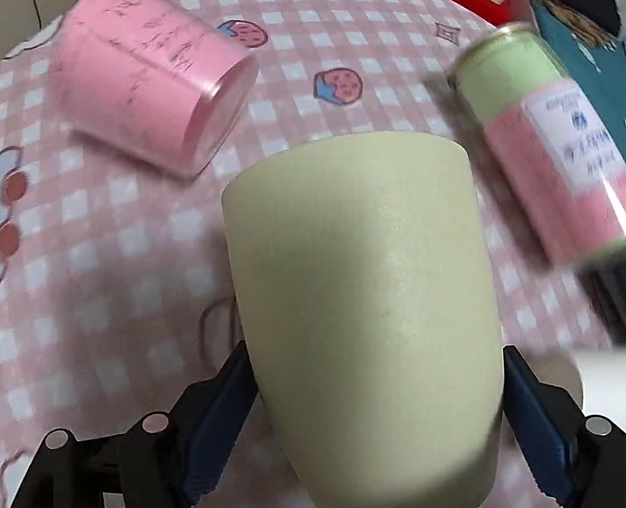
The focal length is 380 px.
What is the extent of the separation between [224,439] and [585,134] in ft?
0.661

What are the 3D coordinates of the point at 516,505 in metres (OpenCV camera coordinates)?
(0.099, 0.134, 0.143)

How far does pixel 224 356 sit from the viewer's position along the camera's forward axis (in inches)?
5.51

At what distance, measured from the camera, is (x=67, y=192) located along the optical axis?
14.1 centimetres

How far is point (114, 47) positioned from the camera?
10.1 centimetres

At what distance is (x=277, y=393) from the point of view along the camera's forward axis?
0.093 meters

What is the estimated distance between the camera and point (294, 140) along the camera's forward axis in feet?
0.574

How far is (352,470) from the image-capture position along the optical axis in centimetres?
8.2

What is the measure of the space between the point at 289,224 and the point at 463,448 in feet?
0.229

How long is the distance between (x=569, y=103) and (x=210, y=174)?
17.9 cm

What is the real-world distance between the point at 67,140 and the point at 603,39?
152.0cm

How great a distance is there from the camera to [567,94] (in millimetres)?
149

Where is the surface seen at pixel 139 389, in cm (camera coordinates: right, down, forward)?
(-6.9, 5.1, 12.8)

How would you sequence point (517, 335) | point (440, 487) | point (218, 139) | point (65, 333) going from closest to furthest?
point (440, 487) → point (65, 333) → point (218, 139) → point (517, 335)

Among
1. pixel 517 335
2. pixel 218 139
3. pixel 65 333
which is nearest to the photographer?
pixel 65 333

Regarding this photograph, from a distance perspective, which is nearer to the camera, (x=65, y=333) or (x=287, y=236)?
(x=287, y=236)

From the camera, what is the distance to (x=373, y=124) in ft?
0.620

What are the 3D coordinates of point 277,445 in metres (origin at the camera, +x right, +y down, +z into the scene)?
(-0.016, 0.074, 0.134)

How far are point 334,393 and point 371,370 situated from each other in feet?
0.035

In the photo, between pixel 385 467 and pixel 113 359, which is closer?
pixel 385 467

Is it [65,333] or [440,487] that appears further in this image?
[65,333]

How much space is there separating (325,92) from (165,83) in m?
0.101

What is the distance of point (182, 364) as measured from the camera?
5.32 inches
